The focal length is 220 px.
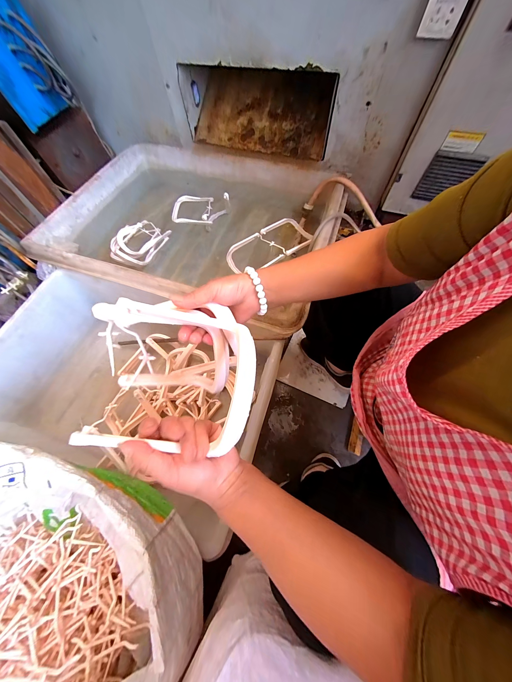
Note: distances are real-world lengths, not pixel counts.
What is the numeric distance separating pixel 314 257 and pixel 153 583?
0.501 m

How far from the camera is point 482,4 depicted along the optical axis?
58.7cm

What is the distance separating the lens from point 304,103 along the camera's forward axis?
3.554 feet

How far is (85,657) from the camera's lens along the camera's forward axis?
14.80 inches

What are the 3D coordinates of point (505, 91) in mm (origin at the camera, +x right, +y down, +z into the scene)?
(742, -745, 650)

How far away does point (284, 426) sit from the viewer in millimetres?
757

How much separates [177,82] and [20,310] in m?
1.092

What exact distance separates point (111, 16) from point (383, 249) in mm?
1360

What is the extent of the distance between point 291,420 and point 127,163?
1.404 metres

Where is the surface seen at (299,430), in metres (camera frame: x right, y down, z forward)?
(0.151, 0.309, 0.754)

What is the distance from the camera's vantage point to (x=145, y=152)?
1.101 meters

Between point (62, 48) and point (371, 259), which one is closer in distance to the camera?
point (371, 259)

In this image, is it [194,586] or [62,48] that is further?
[62,48]

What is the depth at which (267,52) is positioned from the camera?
771 mm

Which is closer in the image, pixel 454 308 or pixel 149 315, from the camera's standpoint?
pixel 454 308

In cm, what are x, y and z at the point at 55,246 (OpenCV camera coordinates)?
(-77.3, -36.7, 84.2)

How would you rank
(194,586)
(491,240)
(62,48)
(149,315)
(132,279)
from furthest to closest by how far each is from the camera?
(62,48) → (132,279) → (194,586) → (149,315) → (491,240)

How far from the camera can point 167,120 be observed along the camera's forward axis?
3.438 feet

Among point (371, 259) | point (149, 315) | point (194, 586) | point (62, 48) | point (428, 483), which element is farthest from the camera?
point (62, 48)

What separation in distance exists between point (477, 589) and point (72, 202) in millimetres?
1418

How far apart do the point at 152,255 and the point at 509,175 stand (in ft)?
3.163

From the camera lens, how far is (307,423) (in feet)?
2.491

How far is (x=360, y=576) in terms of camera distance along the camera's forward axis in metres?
0.199
